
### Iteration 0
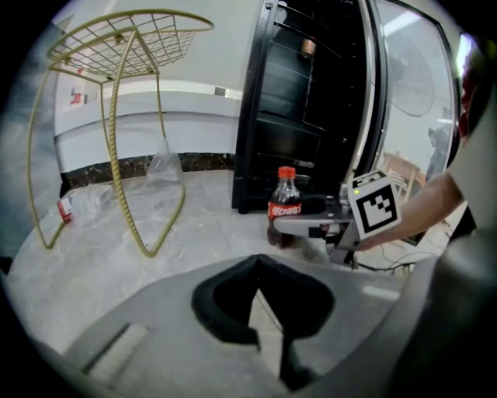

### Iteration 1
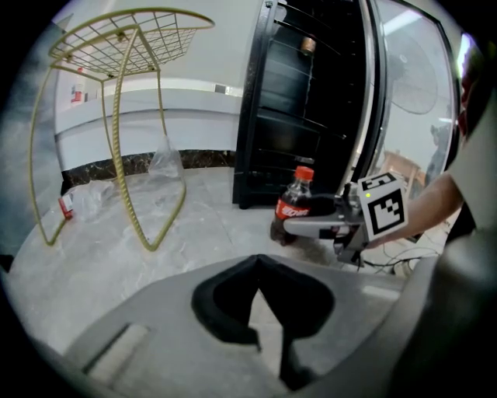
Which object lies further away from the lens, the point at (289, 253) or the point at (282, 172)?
The point at (282, 172)
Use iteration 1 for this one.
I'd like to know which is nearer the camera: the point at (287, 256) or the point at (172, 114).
The point at (287, 256)
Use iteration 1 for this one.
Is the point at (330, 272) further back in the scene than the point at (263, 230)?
No
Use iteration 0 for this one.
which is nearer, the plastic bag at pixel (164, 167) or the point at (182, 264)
The point at (182, 264)
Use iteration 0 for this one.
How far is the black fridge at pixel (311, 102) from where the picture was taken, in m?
0.43 metres
